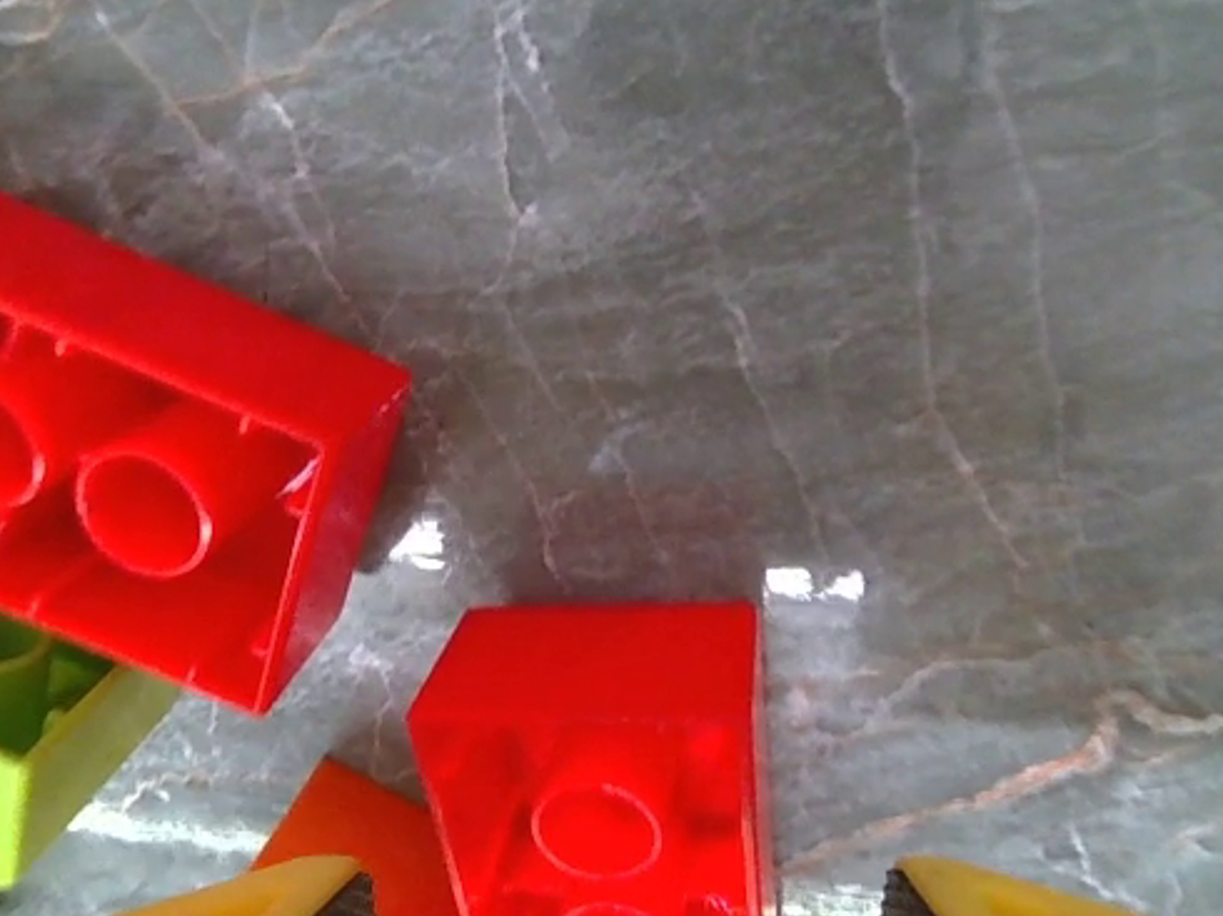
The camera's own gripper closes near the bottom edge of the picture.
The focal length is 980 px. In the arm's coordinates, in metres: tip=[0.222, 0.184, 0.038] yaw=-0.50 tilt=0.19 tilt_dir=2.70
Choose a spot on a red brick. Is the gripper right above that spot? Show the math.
Red brick: pixel (612, 867)
Where the gripper would land: (631, 875)
Offset right in the picture: about -0.002 m
Offset up in the picture: about 0.001 m
Picture right, in the arm's axes = (cos(yaw), sin(yaw)) = (cos(-0.50), sin(-0.50)) = (0.878, -0.479)
Picture up, in the arm's axes = (-sin(yaw), cos(yaw)) = (0.479, 0.878)
Move = offset right * picture right + offset up * picture up = -0.002 * (0.878, -0.479) + 0.001 * (0.479, 0.878) = (-0.001, 0.002) m
Goal = tip + move = (0.222, 0.184) + (-0.001, 0.002) = (0.221, 0.186) m
Length of the move = sqrt((-0.001)^2 + 0.002^2) = 0.002 m
Lined up (within 0.02 m)? 0.002 < 0.02, so yes
